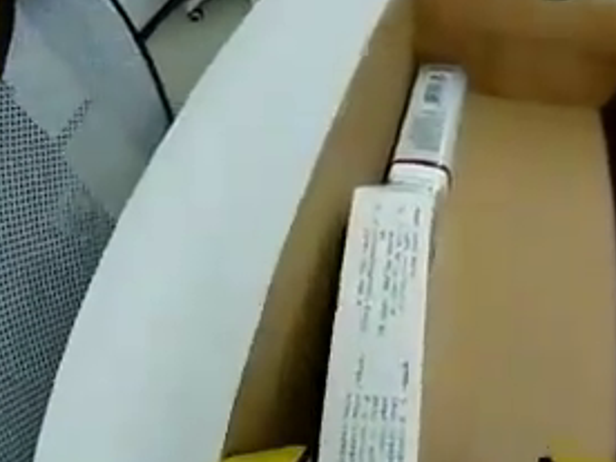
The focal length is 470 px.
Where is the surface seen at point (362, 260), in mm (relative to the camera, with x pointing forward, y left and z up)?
(148, -17, -9)

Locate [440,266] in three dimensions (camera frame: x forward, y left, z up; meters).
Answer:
(0.210, -0.061, -0.017)

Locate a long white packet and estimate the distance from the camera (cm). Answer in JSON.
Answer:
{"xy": [376, 367], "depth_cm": 13.0}

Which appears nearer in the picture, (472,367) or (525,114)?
(472,367)

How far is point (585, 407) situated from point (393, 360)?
100 mm

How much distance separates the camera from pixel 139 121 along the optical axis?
30.2 centimetres

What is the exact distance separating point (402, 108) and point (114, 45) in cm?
19.5

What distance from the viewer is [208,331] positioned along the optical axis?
0.712ft

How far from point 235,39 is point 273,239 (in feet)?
0.643

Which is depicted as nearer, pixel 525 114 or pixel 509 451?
pixel 509 451

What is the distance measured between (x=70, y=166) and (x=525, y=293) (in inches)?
10.13

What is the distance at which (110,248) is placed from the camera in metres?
0.256

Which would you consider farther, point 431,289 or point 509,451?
point 431,289

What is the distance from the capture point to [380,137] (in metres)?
0.208

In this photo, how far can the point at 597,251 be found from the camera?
0.198 metres

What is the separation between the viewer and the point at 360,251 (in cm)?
15.0

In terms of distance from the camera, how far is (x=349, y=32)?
33.1 centimetres

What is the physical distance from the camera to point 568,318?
184 mm
